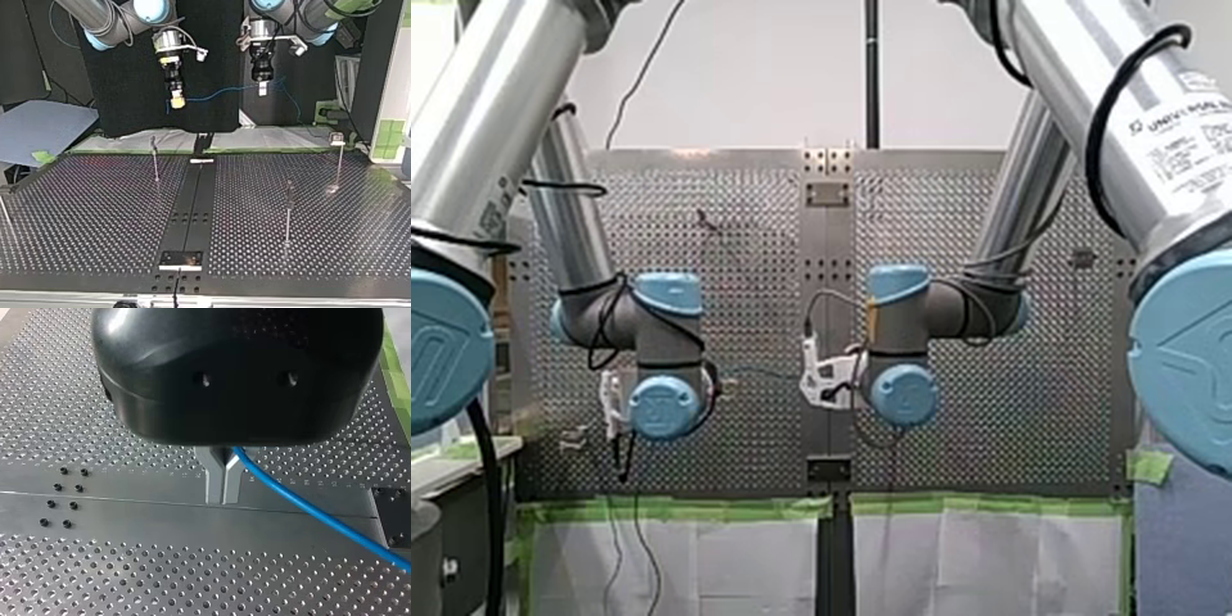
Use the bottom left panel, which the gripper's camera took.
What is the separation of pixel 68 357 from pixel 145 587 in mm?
509

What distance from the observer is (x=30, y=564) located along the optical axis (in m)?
0.468

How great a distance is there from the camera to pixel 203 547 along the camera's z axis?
49.6 centimetres

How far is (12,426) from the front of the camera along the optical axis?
0.628 meters

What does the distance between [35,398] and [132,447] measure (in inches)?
8.43

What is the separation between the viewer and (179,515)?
52.7 centimetres

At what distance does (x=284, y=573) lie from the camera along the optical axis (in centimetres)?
47.7

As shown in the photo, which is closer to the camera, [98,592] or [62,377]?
[98,592]

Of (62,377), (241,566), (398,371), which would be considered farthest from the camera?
(398,371)

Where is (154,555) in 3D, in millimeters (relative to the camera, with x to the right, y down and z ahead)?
(-64, 117, 485)

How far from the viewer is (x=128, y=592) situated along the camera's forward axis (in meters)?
0.455

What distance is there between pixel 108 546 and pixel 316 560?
263mm

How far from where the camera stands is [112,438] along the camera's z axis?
0.621 metres

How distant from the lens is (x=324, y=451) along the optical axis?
2.039 feet

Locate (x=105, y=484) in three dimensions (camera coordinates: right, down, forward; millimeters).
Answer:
(-143, 32, 557)

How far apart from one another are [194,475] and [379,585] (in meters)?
0.279

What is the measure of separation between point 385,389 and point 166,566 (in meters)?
0.529

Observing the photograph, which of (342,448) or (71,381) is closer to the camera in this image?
(342,448)

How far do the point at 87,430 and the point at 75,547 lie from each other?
8.52 inches

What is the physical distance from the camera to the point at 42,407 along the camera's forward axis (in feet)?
2.178

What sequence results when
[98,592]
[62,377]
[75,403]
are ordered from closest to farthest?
[98,592] → [75,403] → [62,377]

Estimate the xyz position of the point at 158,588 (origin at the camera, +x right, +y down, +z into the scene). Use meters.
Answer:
(-0.055, 0.149, 0.455)
